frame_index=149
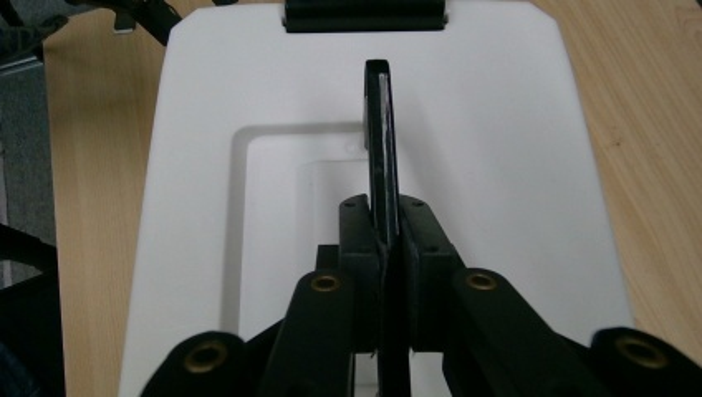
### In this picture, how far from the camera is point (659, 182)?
11.3 inches

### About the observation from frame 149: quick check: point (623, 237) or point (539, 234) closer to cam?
Point (539, 234)

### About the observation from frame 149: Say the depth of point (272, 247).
5.4 inches

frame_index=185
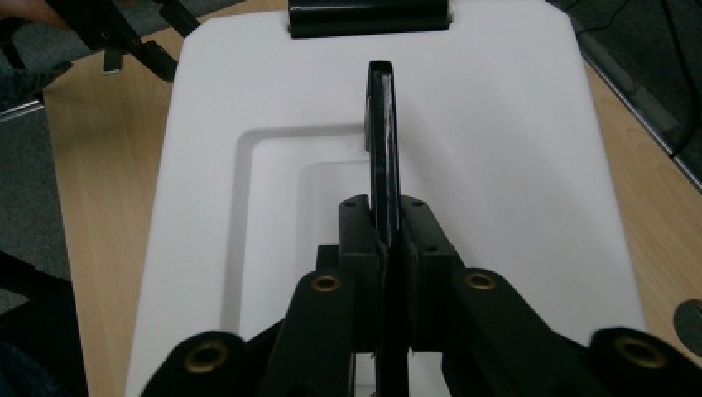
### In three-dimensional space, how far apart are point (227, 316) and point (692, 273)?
16.2 inches

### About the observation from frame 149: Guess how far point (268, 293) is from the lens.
5.1 inches

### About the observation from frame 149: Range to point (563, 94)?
5.9 inches

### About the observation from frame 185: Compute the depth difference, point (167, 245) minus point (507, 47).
-0.9 inches

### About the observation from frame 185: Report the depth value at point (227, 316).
4.9 inches

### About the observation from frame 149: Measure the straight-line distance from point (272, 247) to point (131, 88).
11.9 inches

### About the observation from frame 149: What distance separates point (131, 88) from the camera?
13.6 inches

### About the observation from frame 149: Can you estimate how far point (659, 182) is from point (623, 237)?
2.2 inches

